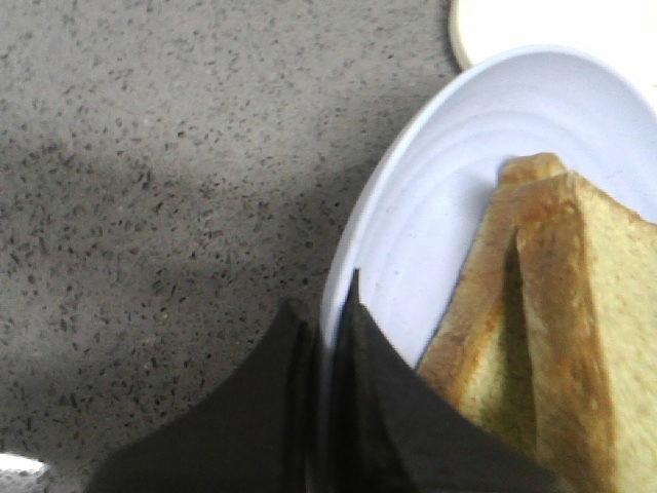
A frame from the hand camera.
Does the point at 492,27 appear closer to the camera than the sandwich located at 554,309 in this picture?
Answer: No.
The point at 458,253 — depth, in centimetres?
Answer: 19 centimetres.
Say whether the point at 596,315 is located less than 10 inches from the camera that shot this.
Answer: Yes.
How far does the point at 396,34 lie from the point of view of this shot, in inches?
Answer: 9 inches.
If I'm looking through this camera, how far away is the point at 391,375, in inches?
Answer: 3 inches.
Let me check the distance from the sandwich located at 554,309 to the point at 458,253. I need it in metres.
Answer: 0.04 metres.
